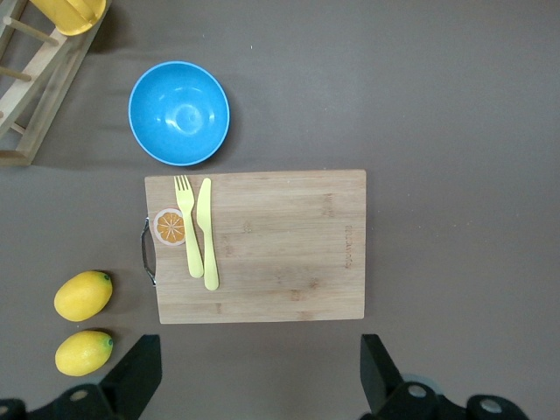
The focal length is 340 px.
Q1. If the image centre were the origin and the x-axis pointed left, would the glossy blue bowl at pixel (178, 104)'s x value be negative or positive?
A1. positive

Q2. A card covers exactly one half of the image, left or right. Which half must it be if the pale yellow fork at pixel (184, 192) is showing?
A2. right

